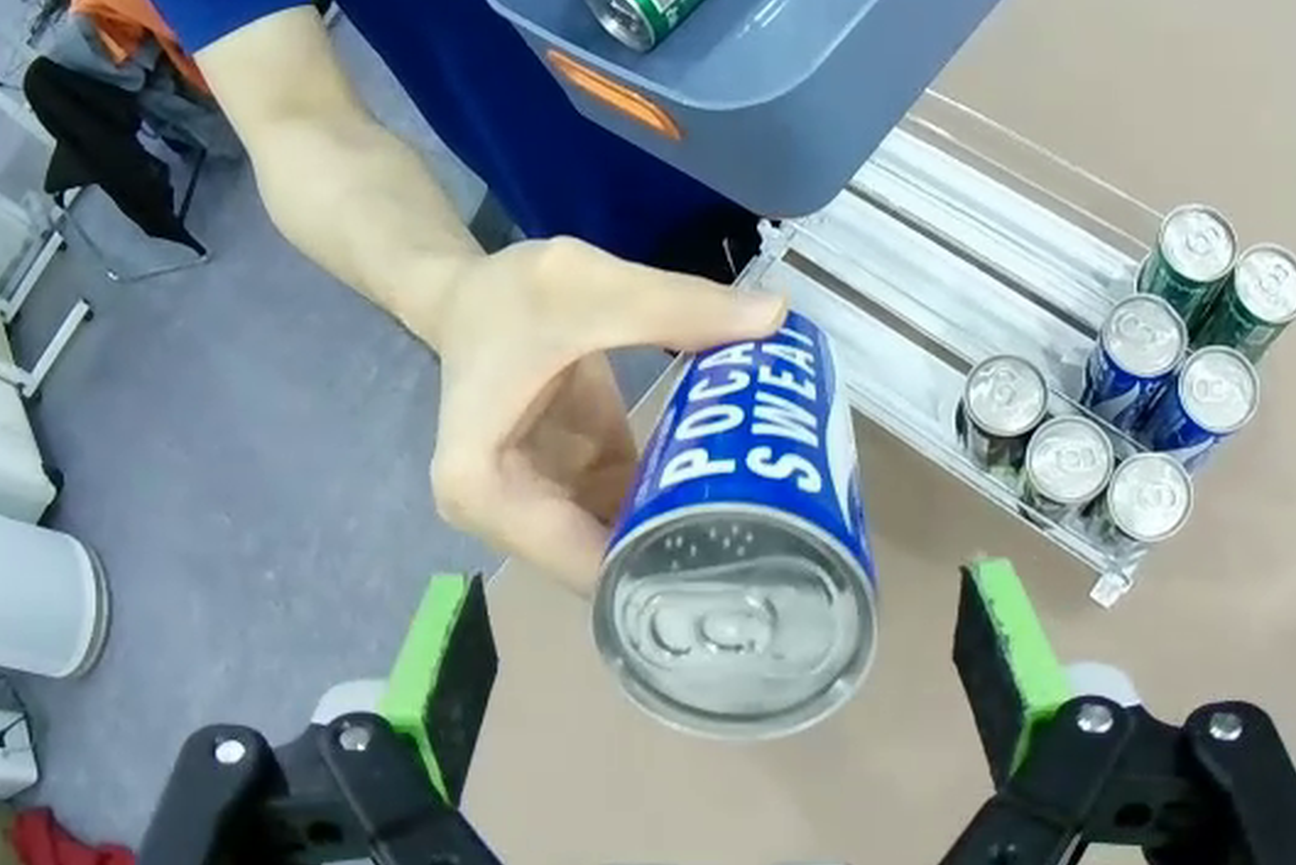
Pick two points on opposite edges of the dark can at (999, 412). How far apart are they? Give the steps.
Physical span ~ 4.6 cm
Edge pixels: (964, 397), (1034, 428)
Span in the image = sqrt((1034 - 964)**2 + (428 - 397)**2) = 77 px
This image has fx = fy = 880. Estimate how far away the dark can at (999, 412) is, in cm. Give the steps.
Depth = focal length * physical span / span in the image = 880 * 4.6 / 77 = 52.6 cm
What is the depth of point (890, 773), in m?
0.548
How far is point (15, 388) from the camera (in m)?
2.020
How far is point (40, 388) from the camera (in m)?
2.128
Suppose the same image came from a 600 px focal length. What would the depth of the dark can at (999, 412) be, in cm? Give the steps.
Depth = focal length * physical span / span in the image = 600 * 4.6 / 77 = 35.8 cm
